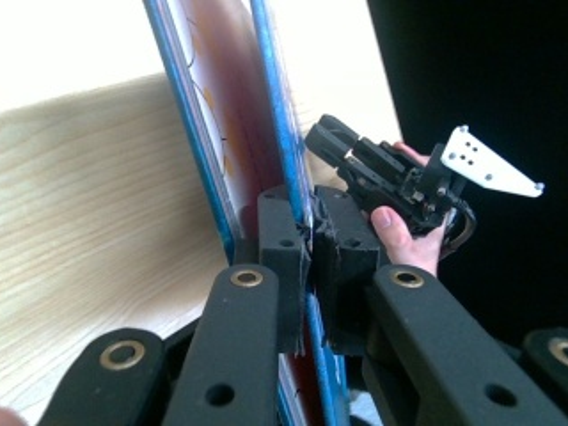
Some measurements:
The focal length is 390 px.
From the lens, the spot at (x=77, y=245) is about 209 mm away.
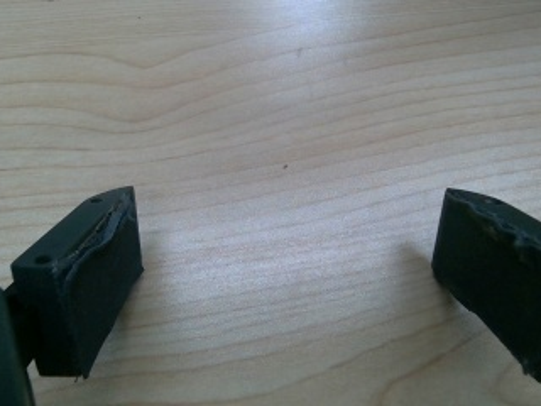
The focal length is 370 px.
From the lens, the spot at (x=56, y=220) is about 106 mm away.
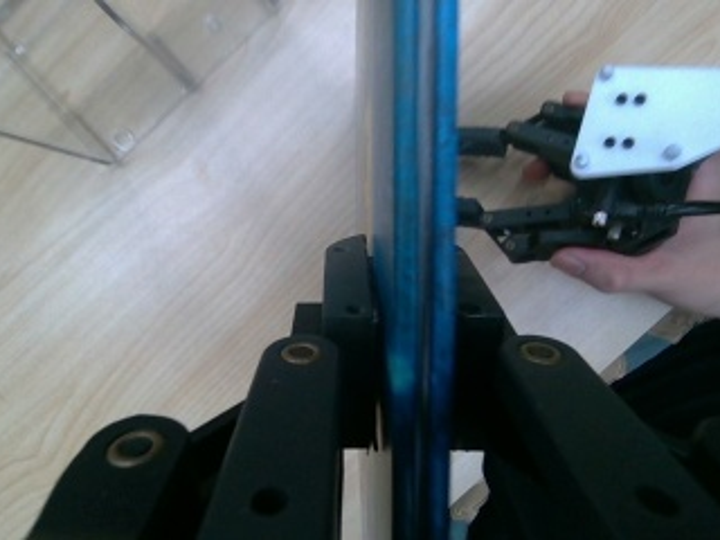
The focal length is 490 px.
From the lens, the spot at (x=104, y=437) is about 60 mm away.
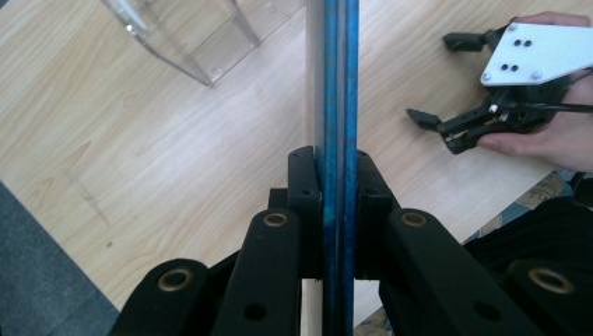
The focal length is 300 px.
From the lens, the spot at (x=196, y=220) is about 388 mm away.
